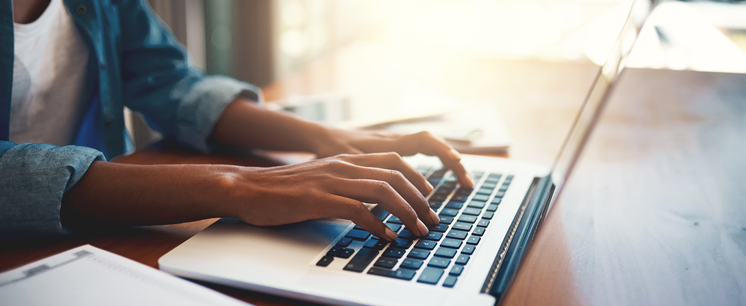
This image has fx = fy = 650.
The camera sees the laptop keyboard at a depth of 53 cm.
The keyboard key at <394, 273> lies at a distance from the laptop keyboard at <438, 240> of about 7 cm.
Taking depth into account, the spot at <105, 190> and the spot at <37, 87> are 30 cm apart.
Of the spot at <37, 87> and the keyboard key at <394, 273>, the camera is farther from the spot at <37, 87>.
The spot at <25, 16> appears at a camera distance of 74 cm.
